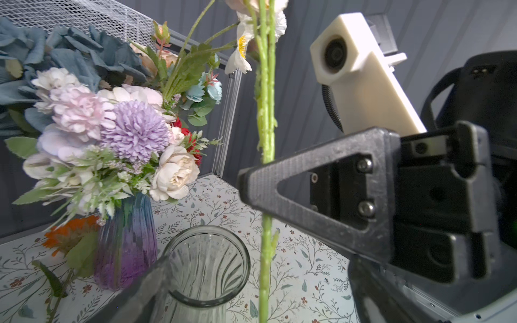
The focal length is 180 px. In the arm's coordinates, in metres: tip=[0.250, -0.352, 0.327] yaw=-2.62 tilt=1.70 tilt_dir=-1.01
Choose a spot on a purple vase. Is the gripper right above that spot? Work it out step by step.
Purple vase: at (126, 248)
Going straight down, the gripper lands at: (257, 266)
Offset right in the picture ≈ -0.190 m
Offset up in the picture ≈ 0.192 m
Picture right, in the arm's axes = (cos(yaw), sin(yaw)) = (cos(-2.62), sin(-2.62)) = (-0.867, -0.498)
Picture up, in the arm's axes = (-sin(yaw), cos(yaw)) = (0.498, -0.867)
Move = offset right · picture right + offset up · picture up = -0.190 · (-0.867, -0.498) + 0.192 · (0.498, -0.867) = (0.260, -0.072) m
Target = tip + move = (0.250, -0.352) + (0.260, -0.072) = (0.510, -0.424) m
Length of the move = √(0.260² + (-0.072)²) = 0.270 m
Lined up (within 0.02 m)? 0.270 ≥ 0.02, so no
